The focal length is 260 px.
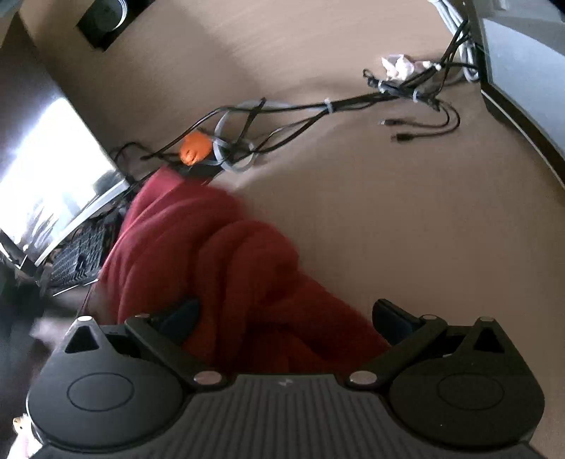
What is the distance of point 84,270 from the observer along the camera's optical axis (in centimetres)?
42.4

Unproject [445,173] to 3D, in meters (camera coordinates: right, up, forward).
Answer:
(0.148, 0.061, 0.216)

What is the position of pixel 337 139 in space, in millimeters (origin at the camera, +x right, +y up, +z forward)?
(60, 123, 311)

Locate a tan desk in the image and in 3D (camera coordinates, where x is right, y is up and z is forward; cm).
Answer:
(388, 219), at (8.6, 1.6, 22.0)

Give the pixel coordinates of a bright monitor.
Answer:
(49, 170)

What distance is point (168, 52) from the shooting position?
0.944 ft

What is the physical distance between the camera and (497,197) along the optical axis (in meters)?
0.18

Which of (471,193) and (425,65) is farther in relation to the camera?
(425,65)

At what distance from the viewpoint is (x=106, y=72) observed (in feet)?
0.98

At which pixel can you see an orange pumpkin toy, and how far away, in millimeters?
[195, 147], 381 millimeters

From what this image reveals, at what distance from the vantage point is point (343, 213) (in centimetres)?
24.6

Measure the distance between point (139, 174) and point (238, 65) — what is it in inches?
12.01

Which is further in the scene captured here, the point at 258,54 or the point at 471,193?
the point at 258,54

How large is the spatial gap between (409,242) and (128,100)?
468mm

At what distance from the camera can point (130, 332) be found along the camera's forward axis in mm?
73

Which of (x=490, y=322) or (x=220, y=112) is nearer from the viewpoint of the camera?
(x=490, y=322)

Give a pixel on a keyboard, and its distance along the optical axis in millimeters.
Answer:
(79, 260), 450 millimeters

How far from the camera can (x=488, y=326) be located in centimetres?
7.1

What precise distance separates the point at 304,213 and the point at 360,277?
0.09 m

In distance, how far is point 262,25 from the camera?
10.35 inches

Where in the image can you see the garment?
[219,254]

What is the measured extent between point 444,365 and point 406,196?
19.3 centimetres
